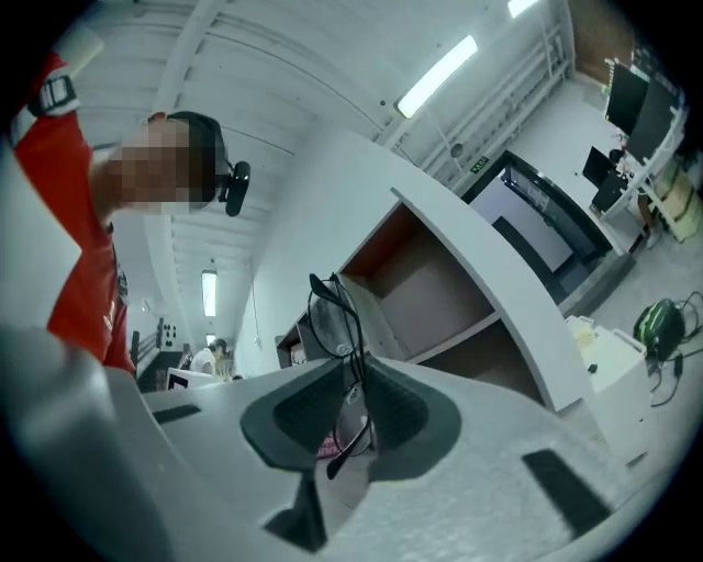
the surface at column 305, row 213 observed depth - 96.8 cm.
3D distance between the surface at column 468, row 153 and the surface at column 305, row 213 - 291.2 cm.
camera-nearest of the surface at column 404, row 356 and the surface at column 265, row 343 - The surface at column 404, row 356.
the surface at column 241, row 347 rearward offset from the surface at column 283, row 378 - 231.3 cm.
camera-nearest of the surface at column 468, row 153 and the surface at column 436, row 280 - The surface at column 436, row 280.
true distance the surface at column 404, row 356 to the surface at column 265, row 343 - 144.2 cm.
